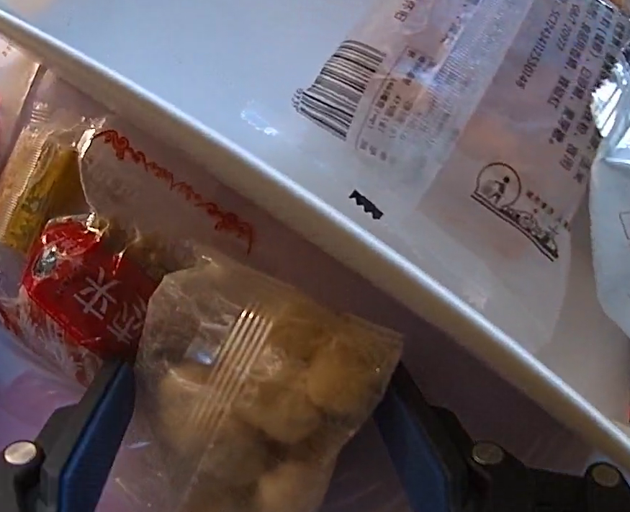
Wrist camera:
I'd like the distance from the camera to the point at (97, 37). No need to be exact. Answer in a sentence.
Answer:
The range from the camera to the point at (97, 37) is 14 centimeters.
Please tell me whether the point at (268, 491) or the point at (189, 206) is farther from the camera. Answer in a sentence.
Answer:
When the point at (268, 491) and the point at (189, 206) are compared by camera distance, the farther is the point at (189, 206).
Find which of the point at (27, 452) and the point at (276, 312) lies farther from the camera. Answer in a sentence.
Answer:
Between the point at (27, 452) and the point at (276, 312), the object deeper in the scene is the point at (276, 312).
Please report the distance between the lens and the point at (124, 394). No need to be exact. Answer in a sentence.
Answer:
Relative to the camera, the point at (124, 394) sits at a depth of 10 centimeters.
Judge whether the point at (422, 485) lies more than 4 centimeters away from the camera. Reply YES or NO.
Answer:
YES
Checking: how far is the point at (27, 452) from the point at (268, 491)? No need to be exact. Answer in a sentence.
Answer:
The 3D distance between the point at (27, 452) and the point at (268, 491) comes to 6 centimeters.
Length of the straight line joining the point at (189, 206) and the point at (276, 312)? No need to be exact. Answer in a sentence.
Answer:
The 3D distance between the point at (189, 206) and the point at (276, 312) comes to 5 centimeters.
